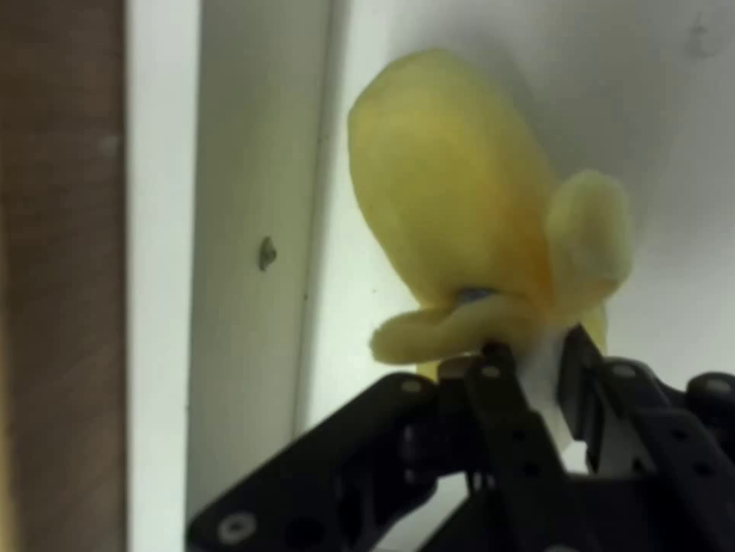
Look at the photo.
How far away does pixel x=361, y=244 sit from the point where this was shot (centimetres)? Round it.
Estimated at 20 cm.
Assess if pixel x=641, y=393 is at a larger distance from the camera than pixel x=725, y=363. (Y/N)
N
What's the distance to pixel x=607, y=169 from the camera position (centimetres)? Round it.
Approximately 18 cm.
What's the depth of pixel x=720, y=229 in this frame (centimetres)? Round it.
I'd estimate 18 cm.
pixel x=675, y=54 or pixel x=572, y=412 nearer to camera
It looks like pixel x=572, y=412 is nearer.
